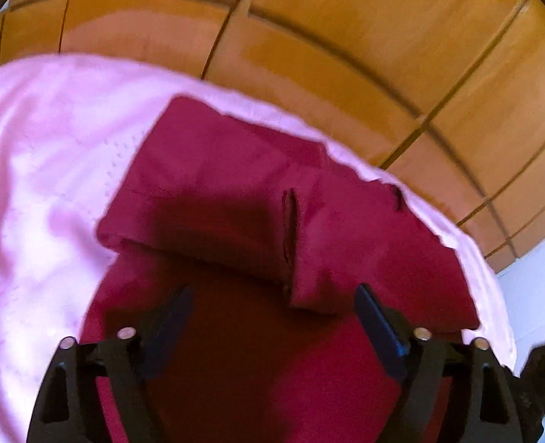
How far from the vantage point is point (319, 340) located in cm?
14.1

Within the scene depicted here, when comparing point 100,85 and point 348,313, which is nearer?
point 348,313

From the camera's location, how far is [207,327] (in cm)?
12.1

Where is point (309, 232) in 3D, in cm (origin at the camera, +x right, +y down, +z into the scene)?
(3.1, 0.9, 18.9)

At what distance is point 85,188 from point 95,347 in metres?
0.133

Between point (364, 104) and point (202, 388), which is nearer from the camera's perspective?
point (202, 388)

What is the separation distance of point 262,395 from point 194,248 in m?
0.098

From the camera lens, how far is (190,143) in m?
0.176

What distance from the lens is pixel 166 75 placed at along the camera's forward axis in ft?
0.862

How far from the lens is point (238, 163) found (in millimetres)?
191

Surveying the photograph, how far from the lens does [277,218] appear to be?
182 millimetres

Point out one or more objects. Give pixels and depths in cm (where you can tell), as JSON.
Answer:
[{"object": "dark red garment", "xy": [236, 184], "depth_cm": 17.8}, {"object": "pink sheet", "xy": [39, 169]}]

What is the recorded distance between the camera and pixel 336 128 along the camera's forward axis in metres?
0.409

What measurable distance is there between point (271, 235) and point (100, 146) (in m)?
0.173

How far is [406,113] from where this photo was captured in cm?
35.8

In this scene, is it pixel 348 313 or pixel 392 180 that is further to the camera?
pixel 392 180

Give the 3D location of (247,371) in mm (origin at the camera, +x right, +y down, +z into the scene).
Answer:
(-14, 85, 113)

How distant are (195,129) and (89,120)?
122mm
